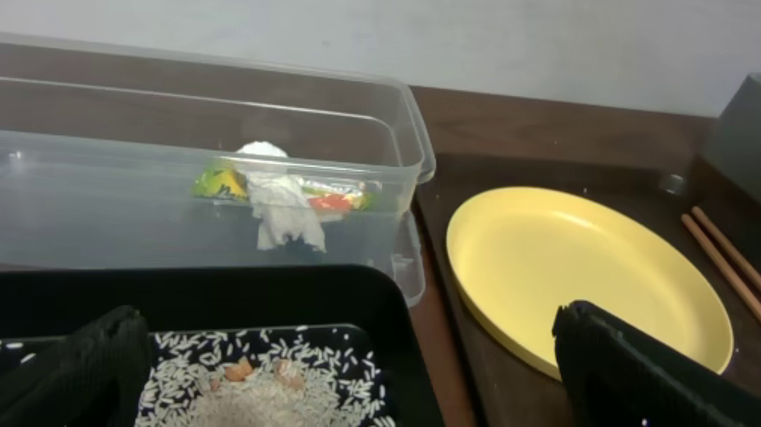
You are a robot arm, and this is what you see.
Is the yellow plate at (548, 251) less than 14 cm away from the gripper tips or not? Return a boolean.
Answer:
False
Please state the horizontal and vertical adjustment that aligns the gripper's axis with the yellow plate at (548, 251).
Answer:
15.0 cm right and 15.4 cm down
